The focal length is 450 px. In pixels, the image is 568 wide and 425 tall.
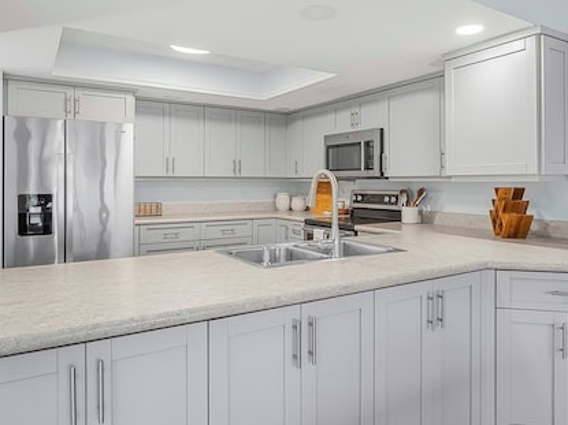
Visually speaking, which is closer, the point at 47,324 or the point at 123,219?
the point at 47,324

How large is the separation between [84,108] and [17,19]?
5.08ft

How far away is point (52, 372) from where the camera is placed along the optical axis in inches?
46.0

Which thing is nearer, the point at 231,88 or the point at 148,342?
the point at 148,342

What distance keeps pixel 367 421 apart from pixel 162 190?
11.4ft

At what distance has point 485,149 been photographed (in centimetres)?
254

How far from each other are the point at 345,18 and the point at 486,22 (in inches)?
28.5

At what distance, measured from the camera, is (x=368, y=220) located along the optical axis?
406cm

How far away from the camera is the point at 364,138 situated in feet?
12.5

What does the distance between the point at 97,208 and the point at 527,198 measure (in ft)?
9.98

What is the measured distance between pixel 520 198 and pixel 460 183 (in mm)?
607

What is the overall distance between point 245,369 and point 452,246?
4.66 feet

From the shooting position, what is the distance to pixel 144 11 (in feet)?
6.95

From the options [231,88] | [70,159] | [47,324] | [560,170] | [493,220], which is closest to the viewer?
[47,324]

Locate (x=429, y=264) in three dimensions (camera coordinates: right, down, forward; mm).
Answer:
(613, 217, 1877)

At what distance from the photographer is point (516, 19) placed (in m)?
2.16

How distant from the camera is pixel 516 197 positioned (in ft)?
8.99

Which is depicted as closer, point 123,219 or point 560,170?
point 560,170

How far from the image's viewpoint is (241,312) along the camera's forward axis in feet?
4.58

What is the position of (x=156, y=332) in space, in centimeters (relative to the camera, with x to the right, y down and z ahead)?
(-35, 33, 128)

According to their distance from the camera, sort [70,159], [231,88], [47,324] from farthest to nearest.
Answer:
[231,88] > [70,159] > [47,324]

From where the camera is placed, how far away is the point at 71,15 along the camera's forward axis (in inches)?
85.0

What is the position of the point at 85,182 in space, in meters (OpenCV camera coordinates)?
(-1.46, -0.23, 3.41)
